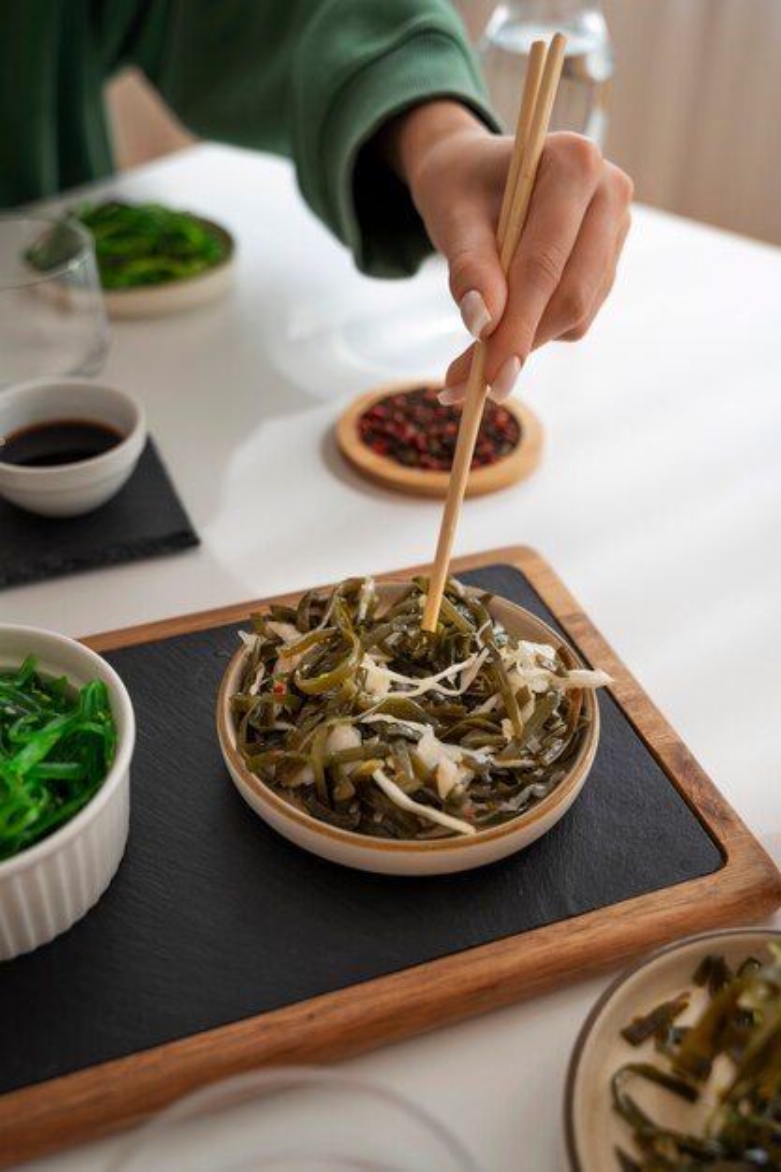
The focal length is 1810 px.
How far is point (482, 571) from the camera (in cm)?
76.6
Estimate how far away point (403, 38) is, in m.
0.897
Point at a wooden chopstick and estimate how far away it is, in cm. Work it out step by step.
Location: (506, 246)
Edges: (427, 628), (557, 32)
Span in the image = sqrt((557 - 427)**2 + (628 - 32)**2) = 610 px
Physical span ~ 21.9 cm
Distance = focal length * physical span / span in the image = 1810 * 21.9 / 610 = 65.0 cm
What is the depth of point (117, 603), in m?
0.764
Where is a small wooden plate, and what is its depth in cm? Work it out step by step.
Location: (424, 476)
Edges: (338, 442), (538, 459)
Span in the image = sqrt((538 - 338)**2 + (459 - 442)**2) = 201 px
Physical span ~ 9.3 cm
Distance = focal length * physical span / span in the image = 1810 * 9.3 / 201 = 83.7 cm
